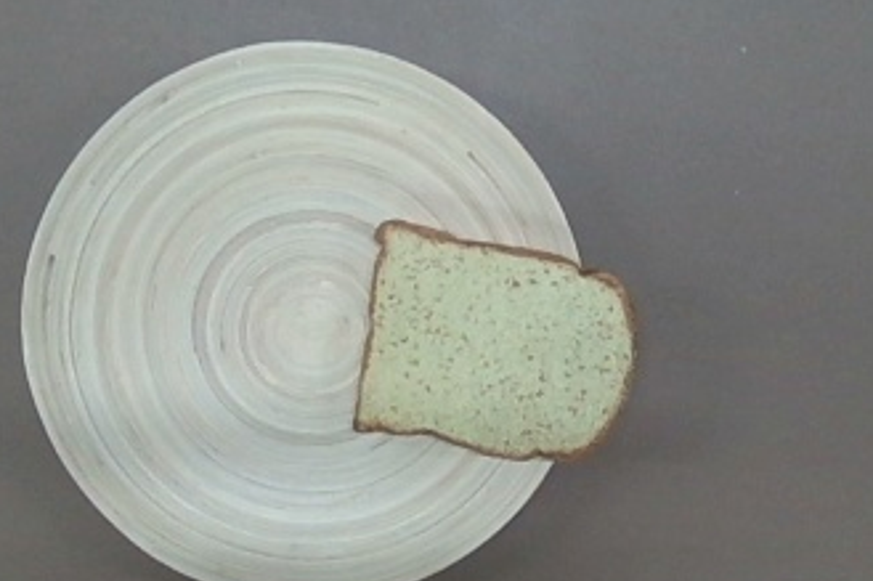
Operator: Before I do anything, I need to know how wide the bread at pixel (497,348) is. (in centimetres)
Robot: Around 14.0 centimetres.
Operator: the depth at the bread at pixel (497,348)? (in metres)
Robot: Around 0.538 metres.
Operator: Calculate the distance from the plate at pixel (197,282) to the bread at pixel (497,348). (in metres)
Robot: Around 0.169 metres.
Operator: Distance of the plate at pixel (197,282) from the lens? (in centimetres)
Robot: Around 56.6 centimetres.
